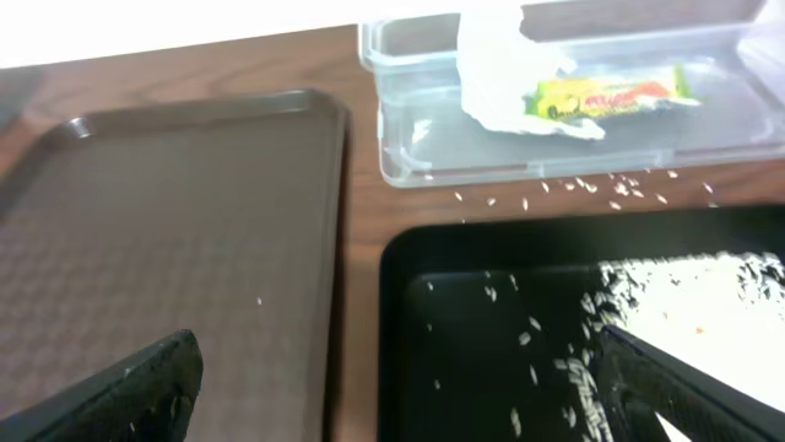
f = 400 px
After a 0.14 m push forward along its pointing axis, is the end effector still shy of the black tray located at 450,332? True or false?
false

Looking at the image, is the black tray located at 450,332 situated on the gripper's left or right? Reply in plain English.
Easy: right.

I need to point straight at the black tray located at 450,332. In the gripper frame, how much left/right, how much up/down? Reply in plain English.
Move 0.035 m to the right and 0.083 m down.

